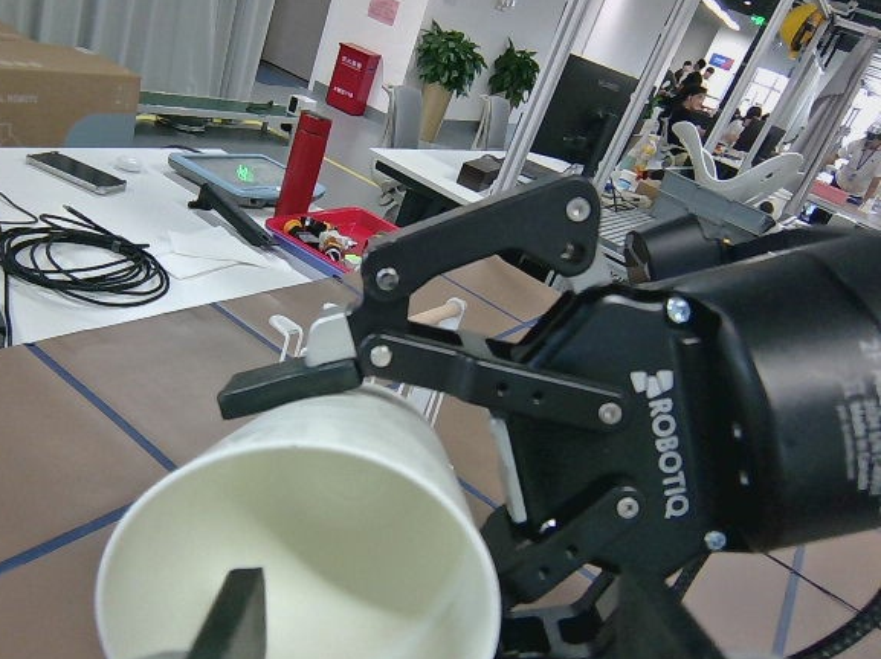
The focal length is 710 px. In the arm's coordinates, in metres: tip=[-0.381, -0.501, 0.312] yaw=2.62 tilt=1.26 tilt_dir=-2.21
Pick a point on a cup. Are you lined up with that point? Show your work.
Cup: at (333, 495)
Going straight down, the gripper lands: below the picture
Error right in the picture ≈ -0.024 m
Error up in the picture ≈ 0.064 m
Picture right, in the arm's axes = (cos(yaw), sin(yaw)) = (cos(2.62), sin(2.62)) = (-0.867, 0.498)
Picture up, in the arm's axes = (-sin(yaw), cos(yaw)) = (-0.498, -0.867)
Move = error right × picture right + error up × picture up = -0.024 × (-0.867, 0.498) + 0.064 × (-0.498, -0.867) = (-0.011, -0.067) m
Goal = tip + move = (-0.381, -0.501) + (-0.011, -0.067) = (-0.392, -0.568) m
Distance to move = √((-0.011)² + (-0.067)²) = 0.068 m
Lined up (within 0.02 m)? 0.068 ≥ 0.02, so no
